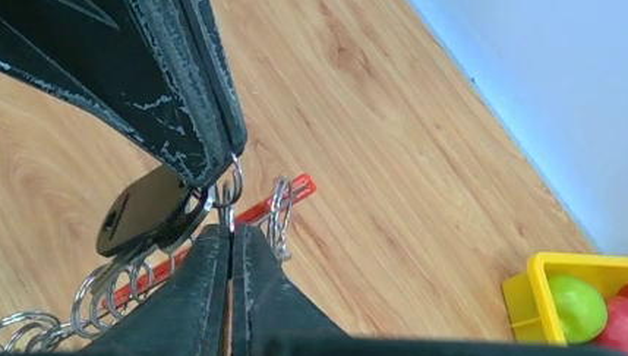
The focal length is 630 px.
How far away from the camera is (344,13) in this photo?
0.753m

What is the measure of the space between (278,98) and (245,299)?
56.2 centimetres

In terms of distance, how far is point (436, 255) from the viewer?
671 millimetres

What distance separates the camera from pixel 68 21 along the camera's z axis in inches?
4.60

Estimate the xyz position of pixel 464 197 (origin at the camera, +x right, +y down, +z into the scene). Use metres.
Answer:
(0.165, 0.021, 0.730)

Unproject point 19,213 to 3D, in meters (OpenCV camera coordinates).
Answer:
(-0.229, 0.028, 0.463)

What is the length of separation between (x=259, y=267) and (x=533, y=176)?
0.749 m

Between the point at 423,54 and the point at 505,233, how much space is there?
23.5 cm

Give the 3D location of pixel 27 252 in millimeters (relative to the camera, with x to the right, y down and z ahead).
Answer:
(-218, 57, 455)

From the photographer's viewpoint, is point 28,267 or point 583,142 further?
point 583,142

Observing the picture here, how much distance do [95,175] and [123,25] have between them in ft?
1.394

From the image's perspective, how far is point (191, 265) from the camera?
0.110 m

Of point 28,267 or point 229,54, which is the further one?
point 229,54

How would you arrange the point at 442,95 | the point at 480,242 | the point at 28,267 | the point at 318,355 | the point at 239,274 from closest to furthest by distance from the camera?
the point at 318,355, the point at 239,274, the point at 28,267, the point at 480,242, the point at 442,95

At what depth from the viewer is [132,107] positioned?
125mm

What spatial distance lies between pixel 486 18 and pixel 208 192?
0.725 metres

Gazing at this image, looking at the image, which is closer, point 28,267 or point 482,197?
point 28,267

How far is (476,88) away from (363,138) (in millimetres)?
216

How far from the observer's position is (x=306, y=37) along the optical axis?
0.704m

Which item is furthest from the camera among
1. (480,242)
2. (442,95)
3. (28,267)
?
(442,95)

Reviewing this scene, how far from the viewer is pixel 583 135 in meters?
0.785

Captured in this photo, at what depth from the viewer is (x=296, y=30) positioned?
2.300 ft

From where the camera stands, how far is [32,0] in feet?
0.383
